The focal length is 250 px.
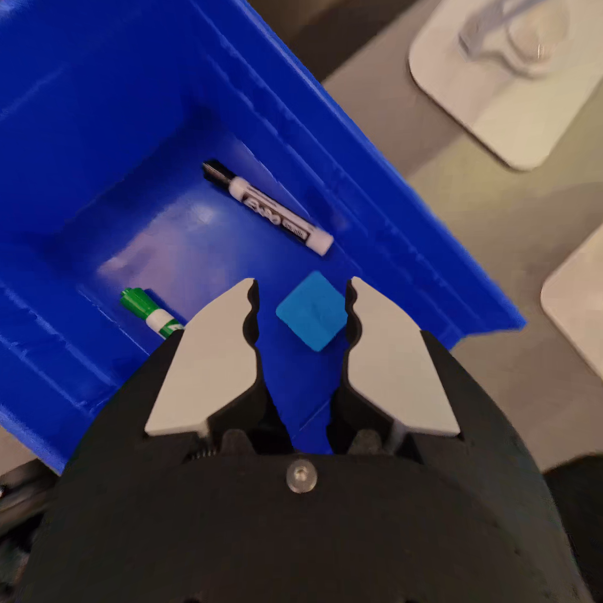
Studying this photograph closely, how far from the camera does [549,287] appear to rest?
25.4cm

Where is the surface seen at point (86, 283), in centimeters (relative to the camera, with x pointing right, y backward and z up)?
(-17.7, -20.8, 1.5)

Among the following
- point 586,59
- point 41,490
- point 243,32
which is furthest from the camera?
point 586,59

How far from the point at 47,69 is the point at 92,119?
32 mm

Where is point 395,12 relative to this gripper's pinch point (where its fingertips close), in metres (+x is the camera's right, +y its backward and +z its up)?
(0.086, -0.091, 0.257)

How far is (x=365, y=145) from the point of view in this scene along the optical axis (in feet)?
0.421

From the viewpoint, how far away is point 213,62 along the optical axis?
16.5 cm

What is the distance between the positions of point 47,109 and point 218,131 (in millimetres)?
110

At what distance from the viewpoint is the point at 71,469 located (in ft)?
0.176

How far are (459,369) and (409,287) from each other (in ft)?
0.413

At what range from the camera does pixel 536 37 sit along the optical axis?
0.237 metres

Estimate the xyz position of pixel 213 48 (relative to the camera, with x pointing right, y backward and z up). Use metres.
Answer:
(-0.054, -0.156, 0.156)

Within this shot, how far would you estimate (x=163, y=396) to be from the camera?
2.68 inches

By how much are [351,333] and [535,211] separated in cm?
27.8

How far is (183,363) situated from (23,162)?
0.186 metres

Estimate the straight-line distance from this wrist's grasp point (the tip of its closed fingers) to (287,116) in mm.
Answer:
101

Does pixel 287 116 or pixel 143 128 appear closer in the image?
pixel 287 116

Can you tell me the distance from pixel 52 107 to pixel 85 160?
0.039 m

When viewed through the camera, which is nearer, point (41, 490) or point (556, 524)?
point (556, 524)

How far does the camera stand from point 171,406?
0.215ft

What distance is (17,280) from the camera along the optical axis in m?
0.167

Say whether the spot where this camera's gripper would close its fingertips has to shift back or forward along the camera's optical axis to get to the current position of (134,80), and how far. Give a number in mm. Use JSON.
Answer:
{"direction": "forward", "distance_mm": 21}

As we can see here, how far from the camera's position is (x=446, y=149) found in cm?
24.2

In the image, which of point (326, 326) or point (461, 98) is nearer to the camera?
point (326, 326)

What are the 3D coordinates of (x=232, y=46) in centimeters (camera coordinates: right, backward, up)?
(-3.9, -14.3, 14.4)

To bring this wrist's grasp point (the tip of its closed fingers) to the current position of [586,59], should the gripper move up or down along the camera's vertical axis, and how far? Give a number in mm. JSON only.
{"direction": "up", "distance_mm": 230}

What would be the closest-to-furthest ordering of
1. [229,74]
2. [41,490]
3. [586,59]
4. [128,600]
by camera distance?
[128,600] → [229,74] → [41,490] → [586,59]
